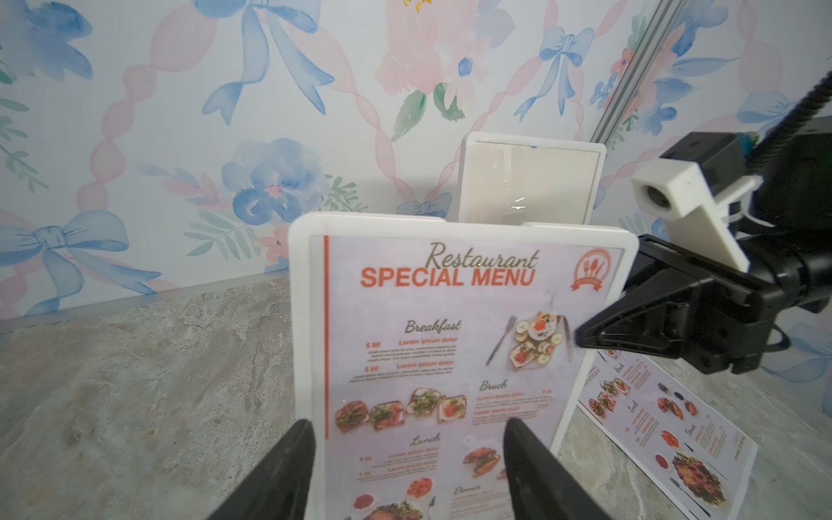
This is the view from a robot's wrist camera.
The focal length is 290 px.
Operator: Shift needed to aim at the empty rack located at column 529, row 180, excluding any forward motion (millimetres)? Use a full sentence.
Robot: Lining the jaws up with the empty rack located at column 529, row 180 requires a translation of 161 mm right and 7 mm up.
Operator: Along the viewing direction, how far away is the empty rack located at column 529, row 180 (millimetres)? Use a full sentence.
Robot: The photo places the empty rack located at column 529, row 180 at a depth of 391 mm.
